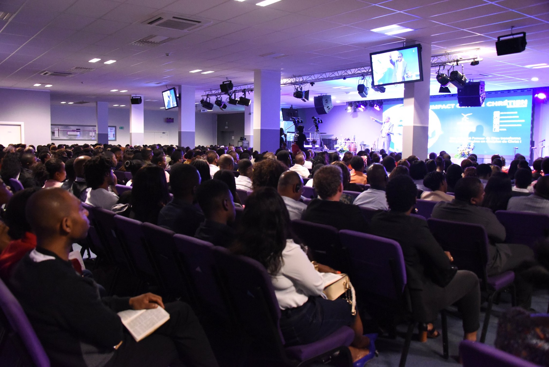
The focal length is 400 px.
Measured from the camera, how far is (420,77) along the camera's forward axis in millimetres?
7879

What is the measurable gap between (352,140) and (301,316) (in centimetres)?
2172

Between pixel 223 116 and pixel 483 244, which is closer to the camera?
pixel 483 244

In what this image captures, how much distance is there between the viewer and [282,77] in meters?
13.6

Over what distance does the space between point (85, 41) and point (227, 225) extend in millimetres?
7885

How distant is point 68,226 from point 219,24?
6.33 metres

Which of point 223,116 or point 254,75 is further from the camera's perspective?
point 223,116

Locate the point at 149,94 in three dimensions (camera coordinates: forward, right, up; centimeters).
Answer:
(1875, -589, 423)

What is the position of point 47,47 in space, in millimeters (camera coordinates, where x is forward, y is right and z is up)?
(9320, -5340, 3192)

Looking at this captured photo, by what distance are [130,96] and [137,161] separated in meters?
15.5

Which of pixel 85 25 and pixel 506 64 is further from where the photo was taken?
pixel 506 64

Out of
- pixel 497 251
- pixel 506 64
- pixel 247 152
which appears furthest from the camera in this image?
pixel 506 64

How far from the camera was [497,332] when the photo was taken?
1117mm

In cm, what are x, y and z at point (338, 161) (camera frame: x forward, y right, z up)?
(597, 97, 34)

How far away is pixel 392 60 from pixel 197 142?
24055 mm

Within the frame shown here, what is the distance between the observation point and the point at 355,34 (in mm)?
7816

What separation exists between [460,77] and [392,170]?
545cm

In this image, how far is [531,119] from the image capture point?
15.7 metres

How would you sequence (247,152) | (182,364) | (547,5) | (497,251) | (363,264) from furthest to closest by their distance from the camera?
1. (247,152)
2. (547,5)
3. (497,251)
4. (363,264)
5. (182,364)

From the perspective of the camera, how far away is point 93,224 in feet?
11.9

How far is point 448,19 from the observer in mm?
6734

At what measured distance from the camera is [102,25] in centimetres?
736

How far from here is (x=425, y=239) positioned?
94.7 inches
